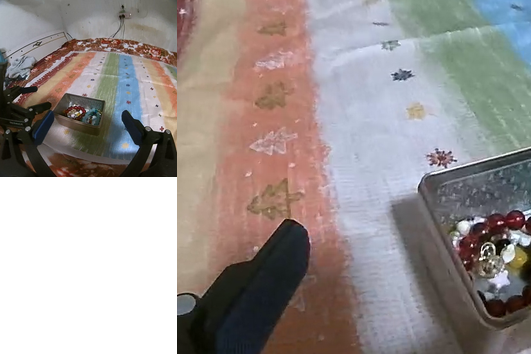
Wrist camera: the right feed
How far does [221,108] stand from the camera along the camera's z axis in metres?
0.387

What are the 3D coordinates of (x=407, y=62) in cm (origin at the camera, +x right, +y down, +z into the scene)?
(5.4, -12.0, 40.0)

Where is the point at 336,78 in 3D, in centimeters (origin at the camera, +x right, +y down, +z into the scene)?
(-2.0, -9.9, 39.7)

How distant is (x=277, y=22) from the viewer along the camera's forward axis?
489 mm

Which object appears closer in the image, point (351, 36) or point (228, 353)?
point (228, 353)

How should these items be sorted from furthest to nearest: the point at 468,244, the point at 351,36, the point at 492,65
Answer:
the point at 351,36
the point at 492,65
the point at 468,244

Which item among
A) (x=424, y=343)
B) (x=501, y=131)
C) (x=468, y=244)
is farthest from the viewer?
(x=501, y=131)

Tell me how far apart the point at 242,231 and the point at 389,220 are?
0.107 metres

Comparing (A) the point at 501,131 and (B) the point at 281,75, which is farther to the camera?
(B) the point at 281,75

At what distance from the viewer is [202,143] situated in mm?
356

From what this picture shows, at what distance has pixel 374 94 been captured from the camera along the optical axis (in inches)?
14.70

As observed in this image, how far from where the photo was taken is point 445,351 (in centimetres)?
21.1

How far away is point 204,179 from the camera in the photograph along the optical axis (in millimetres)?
322

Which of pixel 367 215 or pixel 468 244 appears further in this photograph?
pixel 367 215

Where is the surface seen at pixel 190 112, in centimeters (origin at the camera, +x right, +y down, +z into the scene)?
(-17.7, -6.0, 39.1)

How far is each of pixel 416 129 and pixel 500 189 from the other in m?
0.117

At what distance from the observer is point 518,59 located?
383mm

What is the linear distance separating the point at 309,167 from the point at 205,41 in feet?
0.954

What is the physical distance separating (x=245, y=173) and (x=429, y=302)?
0.585ft

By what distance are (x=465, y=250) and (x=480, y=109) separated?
0.521ft

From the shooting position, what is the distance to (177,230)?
28.8cm

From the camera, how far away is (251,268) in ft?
0.312

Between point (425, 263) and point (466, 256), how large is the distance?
1.15 inches
